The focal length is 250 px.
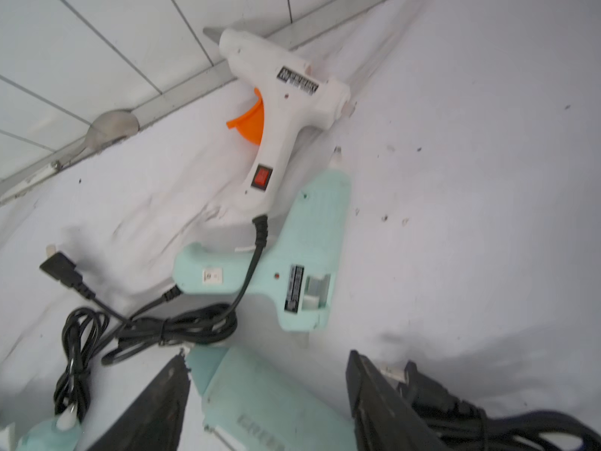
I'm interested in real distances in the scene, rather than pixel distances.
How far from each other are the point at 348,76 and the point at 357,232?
0.106 meters

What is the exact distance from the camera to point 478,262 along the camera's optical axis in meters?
0.172

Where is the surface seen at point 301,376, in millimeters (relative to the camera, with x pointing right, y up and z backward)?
(0, -100, -180)

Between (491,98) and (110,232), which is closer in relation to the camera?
(491,98)

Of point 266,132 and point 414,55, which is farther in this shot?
point 414,55

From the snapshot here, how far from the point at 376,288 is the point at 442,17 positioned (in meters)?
0.180

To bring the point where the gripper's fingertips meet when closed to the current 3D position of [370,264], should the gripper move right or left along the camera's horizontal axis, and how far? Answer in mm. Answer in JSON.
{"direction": "right", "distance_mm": 57}

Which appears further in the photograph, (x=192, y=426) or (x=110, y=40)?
(x=192, y=426)

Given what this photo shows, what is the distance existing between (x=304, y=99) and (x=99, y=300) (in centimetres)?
22.3

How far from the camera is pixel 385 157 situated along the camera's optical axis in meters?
0.183

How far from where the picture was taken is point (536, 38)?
0.181 metres

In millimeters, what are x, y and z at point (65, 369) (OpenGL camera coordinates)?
(-205, -117, -196)

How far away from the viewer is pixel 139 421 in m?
0.059

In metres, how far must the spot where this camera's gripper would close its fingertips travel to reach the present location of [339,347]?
0.095

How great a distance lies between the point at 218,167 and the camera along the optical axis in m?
0.196

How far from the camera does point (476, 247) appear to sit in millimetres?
173

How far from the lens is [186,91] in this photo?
0.208m

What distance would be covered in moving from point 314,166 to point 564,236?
15.4cm

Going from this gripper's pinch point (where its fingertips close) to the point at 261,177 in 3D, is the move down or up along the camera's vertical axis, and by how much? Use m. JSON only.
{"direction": "up", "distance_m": 0.079}

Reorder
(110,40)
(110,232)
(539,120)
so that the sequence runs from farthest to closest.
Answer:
(110,232) > (539,120) > (110,40)

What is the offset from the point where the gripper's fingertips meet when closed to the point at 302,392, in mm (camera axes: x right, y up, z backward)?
(11, -47, -65)

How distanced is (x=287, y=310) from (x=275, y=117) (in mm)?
115

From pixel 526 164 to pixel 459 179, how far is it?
1.50 inches

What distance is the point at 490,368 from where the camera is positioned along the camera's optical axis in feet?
0.552

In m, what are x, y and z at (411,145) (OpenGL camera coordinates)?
(0.074, 0.051, -0.182)

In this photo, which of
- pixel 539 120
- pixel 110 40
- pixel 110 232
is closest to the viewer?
pixel 110 40

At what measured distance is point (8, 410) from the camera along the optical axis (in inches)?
7.78
